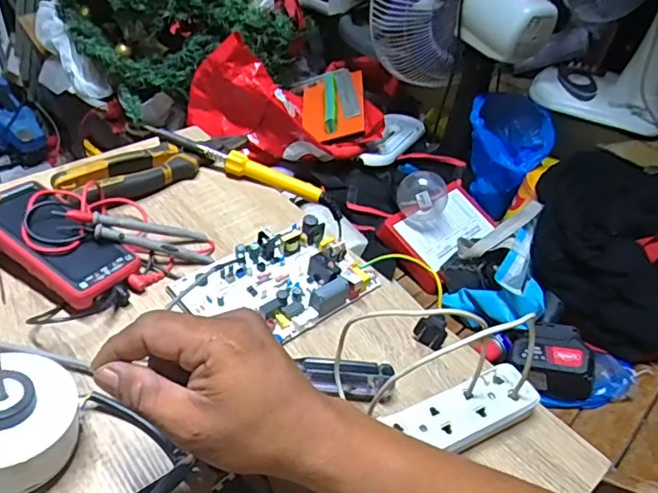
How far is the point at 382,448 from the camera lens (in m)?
0.302

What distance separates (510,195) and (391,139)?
0.282m

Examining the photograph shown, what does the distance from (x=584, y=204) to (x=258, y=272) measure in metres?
0.645

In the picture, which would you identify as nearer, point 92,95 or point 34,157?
point 92,95

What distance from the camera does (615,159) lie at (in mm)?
1032

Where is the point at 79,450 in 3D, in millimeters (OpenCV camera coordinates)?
(-179, 146, 364)

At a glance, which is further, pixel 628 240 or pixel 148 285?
pixel 628 240

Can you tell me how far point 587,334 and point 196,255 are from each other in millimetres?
679

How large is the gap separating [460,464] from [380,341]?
0.163 m

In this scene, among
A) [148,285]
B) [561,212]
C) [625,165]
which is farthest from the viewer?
[625,165]

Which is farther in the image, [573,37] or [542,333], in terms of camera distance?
[573,37]

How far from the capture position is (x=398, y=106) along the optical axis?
144.3 centimetres

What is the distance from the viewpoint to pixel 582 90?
1056mm

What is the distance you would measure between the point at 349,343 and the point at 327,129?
69.5 cm

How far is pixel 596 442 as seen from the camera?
765mm

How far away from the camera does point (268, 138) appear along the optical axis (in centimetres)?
107.4

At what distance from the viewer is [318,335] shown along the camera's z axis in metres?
0.471

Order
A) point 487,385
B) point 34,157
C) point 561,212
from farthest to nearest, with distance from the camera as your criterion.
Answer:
point 34,157 > point 561,212 > point 487,385

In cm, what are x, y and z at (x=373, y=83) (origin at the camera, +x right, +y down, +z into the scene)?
(11.3, -42.1, 138.5)

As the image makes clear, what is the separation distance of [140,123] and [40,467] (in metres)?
0.996

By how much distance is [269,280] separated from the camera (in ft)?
1.629

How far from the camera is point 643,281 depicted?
853mm

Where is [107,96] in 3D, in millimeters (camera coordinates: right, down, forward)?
(-561, -378, 1318)
